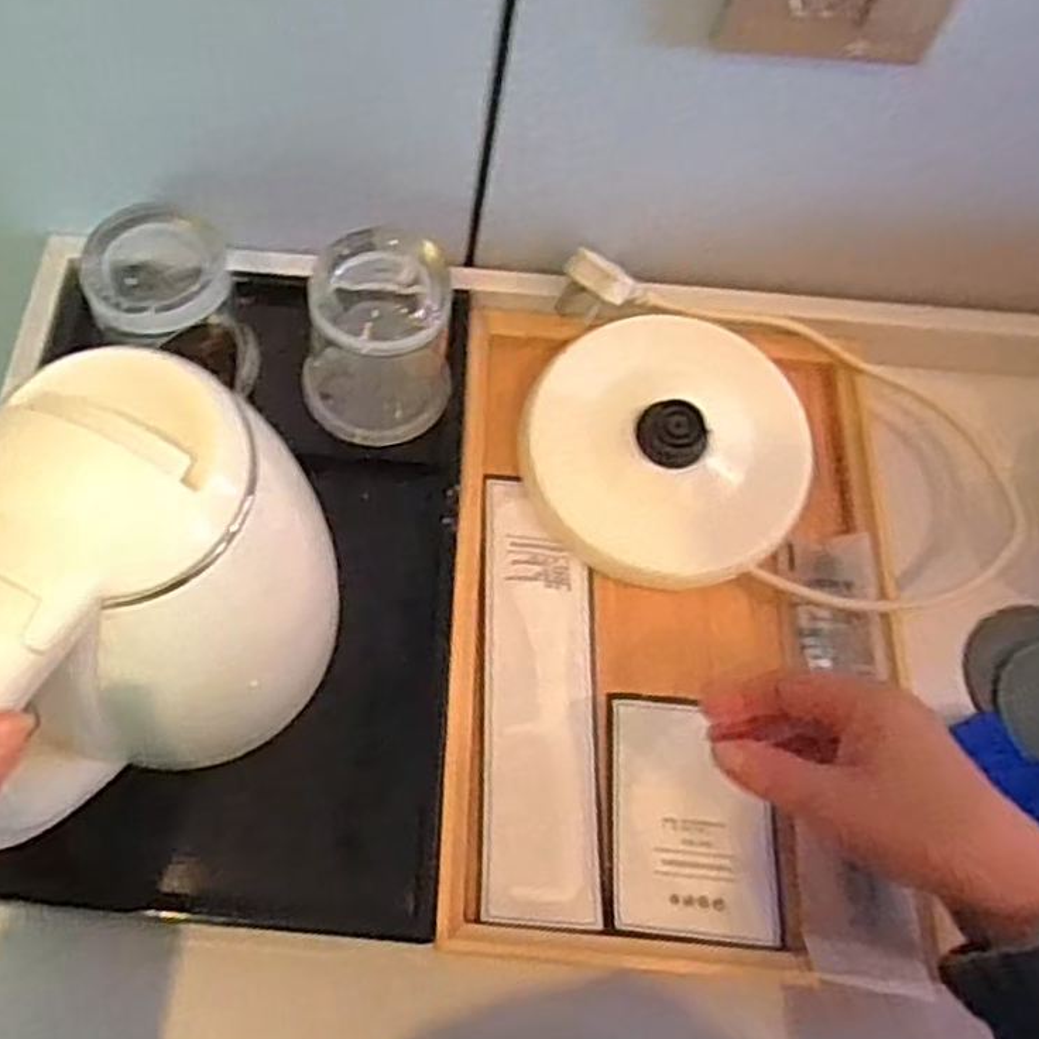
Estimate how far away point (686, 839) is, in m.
0.451
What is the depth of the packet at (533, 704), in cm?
48.1
